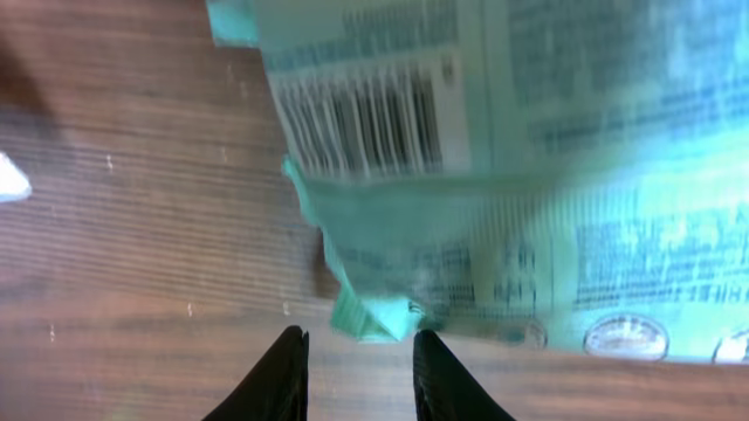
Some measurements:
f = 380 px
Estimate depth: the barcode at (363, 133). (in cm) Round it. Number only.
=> 5
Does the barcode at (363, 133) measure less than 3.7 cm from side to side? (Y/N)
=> Y
